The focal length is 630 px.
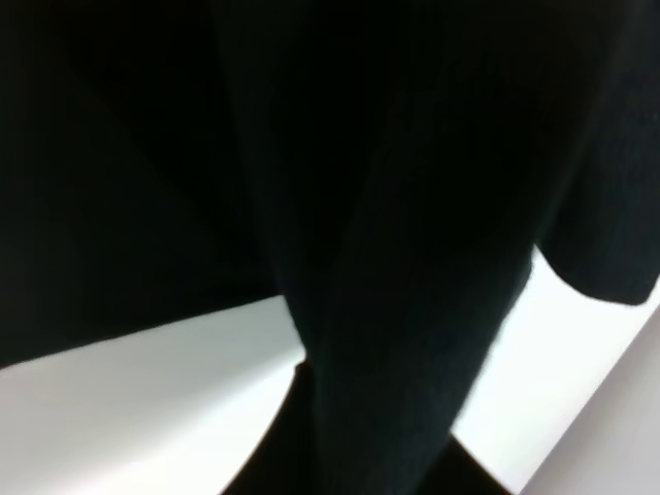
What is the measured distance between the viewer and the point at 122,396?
0.582 ft

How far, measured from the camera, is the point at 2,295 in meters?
0.141

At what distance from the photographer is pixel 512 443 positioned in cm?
34.7

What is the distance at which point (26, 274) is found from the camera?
5.53 inches

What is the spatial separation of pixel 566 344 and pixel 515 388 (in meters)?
0.032

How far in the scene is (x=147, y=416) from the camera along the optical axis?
18.8 cm

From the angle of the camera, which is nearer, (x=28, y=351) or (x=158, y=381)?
(x=28, y=351)

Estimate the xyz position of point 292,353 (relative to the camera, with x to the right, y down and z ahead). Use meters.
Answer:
(-0.013, 0.034, 0.204)

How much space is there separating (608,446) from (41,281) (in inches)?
14.59

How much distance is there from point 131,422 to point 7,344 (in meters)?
0.050

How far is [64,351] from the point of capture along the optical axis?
159 mm

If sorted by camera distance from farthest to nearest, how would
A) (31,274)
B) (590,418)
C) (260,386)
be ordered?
(590,418), (260,386), (31,274)

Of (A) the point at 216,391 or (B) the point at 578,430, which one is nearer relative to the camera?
(A) the point at 216,391

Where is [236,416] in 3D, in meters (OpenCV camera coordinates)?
(-0.032, 0.056, 0.209)

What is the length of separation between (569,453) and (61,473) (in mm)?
316

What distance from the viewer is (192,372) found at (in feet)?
0.612

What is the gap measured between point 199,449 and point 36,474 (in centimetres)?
5.1

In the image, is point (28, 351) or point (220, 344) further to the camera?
point (220, 344)

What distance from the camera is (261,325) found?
189 millimetres

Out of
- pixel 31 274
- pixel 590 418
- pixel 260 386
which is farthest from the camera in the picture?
pixel 590 418

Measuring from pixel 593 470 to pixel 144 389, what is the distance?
33.4 cm

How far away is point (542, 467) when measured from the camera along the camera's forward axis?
391 mm

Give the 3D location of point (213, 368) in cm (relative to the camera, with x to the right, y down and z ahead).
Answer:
(-3.6, 3.7, 19.0)
